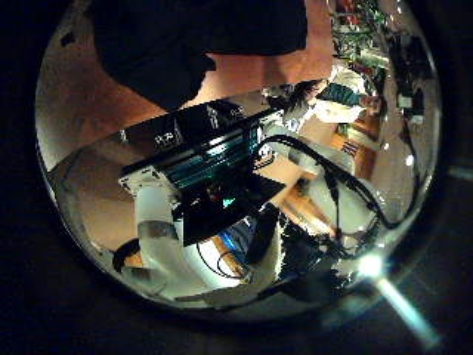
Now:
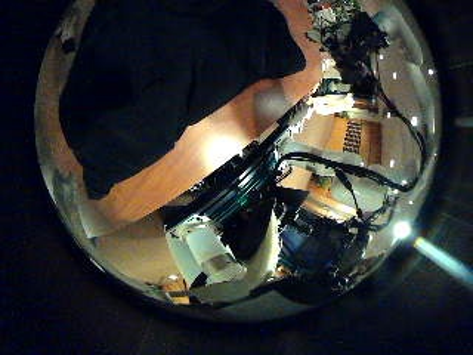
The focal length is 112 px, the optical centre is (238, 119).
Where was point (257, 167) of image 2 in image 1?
[234, 140]
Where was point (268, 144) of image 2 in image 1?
[253, 119]
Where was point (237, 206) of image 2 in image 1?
[202, 177]
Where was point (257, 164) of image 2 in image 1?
[235, 136]
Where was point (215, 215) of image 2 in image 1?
[174, 177]
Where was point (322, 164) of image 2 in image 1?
[309, 157]
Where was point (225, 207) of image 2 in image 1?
[188, 173]
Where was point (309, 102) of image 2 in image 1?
[311, 102]
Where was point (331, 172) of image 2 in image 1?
[316, 167]
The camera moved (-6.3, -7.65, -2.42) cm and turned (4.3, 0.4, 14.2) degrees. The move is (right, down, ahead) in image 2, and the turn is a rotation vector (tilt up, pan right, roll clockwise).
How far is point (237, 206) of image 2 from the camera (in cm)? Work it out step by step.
Same point in image 1: (202, 177)
Lens distortion: too large to triangulate
Depth ~ 33.8 cm
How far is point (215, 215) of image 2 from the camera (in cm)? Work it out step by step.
Same point in image 1: (174, 177)
Lens distortion: too large to triangulate
Depth ~ 28.2 cm
